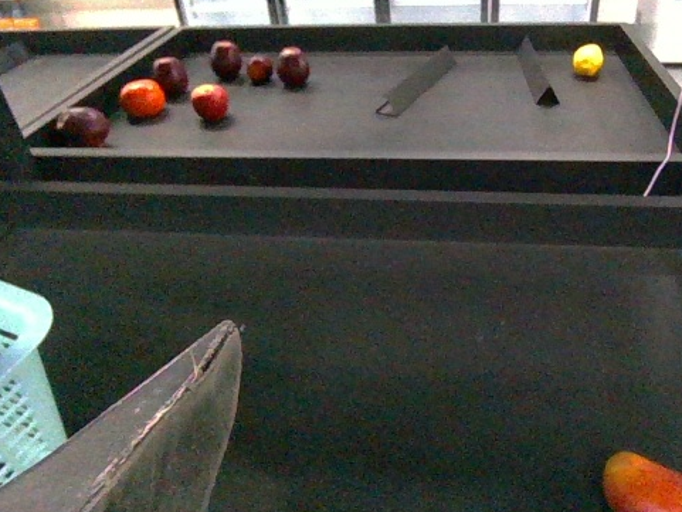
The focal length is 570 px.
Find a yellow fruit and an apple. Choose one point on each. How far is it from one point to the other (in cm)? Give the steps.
Yellow fruit: at (587, 61), depth ~ 131.3 cm
Apple: at (668, 502), depth ~ 44.1 cm
Gap in the image plane ~ 62.0 cm
Depth gap = 131.3 - 44.1 = 87.2 cm
Straight-line distance = sqrt(gap in the image plane**2 + depth gap**2) = sqrt(62.0**2 + 87.2**2) = 107.0 cm
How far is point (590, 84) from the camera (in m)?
1.30
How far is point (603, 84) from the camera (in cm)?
129.9
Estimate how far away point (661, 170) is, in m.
0.85
